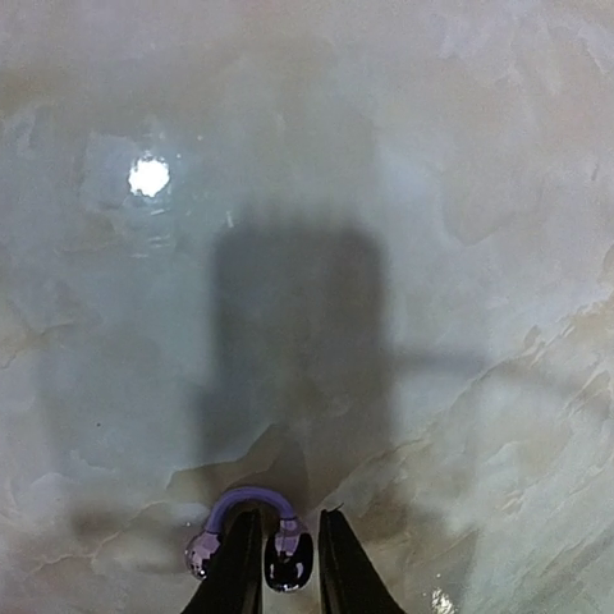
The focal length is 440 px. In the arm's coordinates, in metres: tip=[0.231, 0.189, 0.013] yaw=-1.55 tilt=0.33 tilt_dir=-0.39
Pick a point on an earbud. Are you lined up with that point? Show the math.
Earbud: at (248, 498)
Spot straight below the gripper: (289, 530)
Gap right in the picture ≈ -0.009 m
Gap up in the picture ≈ 0.008 m
Picture right, in the arm's axes = (cos(yaw), sin(yaw)) = (cos(-1.55), sin(-1.55)) = (0.021, -1.000)
Picture up, in the arm's axes = (-sin(yaw), cos(yaw)) = (1.000, 0.021)
Move = gap right × picture right + gap up × picture up = -0.009 × (0.021, -1.000) + 0.008 × (1.000, 0.021) = (0.008, 0.009) m
Goal = tip + move = (0.231, 0.189) + (0.008, 0.009) = (0.239, 0.198) m
Length of the move = √(0.008² + 0.009²) = 0.012 m
Lined up (within 0.02 m)? 0.012 < 0.02, so yes
